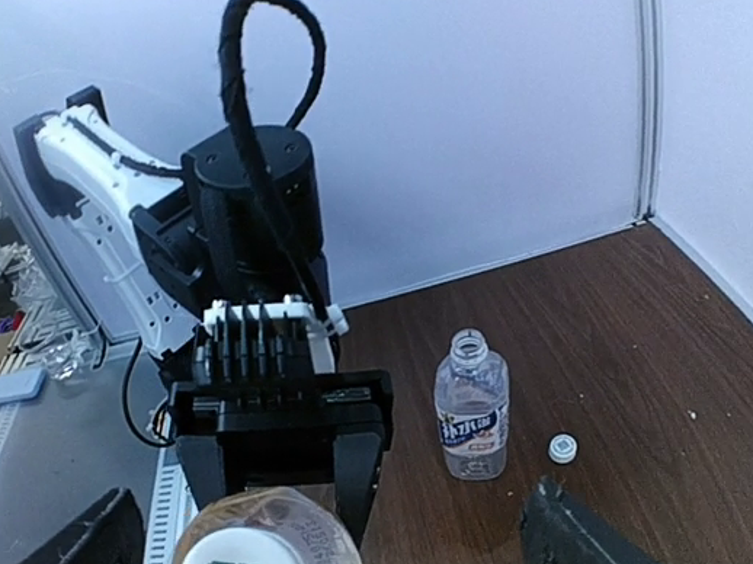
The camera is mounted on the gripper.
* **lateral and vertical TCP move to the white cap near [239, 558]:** 2cm to the left, 1cm down
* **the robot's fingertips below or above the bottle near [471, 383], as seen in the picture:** below
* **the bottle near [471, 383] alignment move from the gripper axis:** 12cm to the right, 17cm down
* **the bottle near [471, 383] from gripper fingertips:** 33cm
